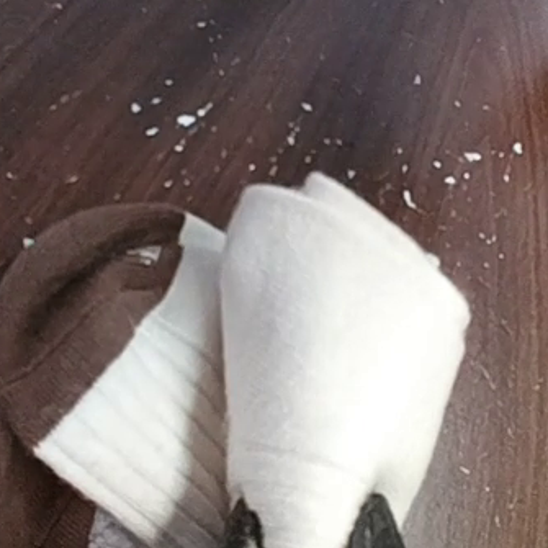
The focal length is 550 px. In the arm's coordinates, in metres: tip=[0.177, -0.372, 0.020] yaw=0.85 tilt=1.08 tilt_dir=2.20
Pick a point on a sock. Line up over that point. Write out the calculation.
Sock: at (345, 327)
Where the gripper would land: (309, 519)
Offset right in the picture ≈ -0.002 m
Offset up in the picture ≈ 0.030 m
Picture right, in the arm's axes = (cos(yaw), sin(yaw)) = (cos(0.85), sin(0.85)) = (0.660, 0.751)
Picture up, in the arm's axes = (-sin(yaw), cos(yaw)) = (-0.751, 0.660)
Move = offset right × picture right + offset up × picture up = -0.002 × (0.660, 0.751) + 0.030 × (-0.751, 0.660) = (-0.024, 0.018) m
Target = tip + move = (0.177, -0.372) + (-0.024, 0.018) = (0.153, -0.354) m
Length of the move = √((-0.024)² + 0.018²) = 0.030 m
Lined up already (within 0.02 m)? 0.030 ≥ 0.02, so no
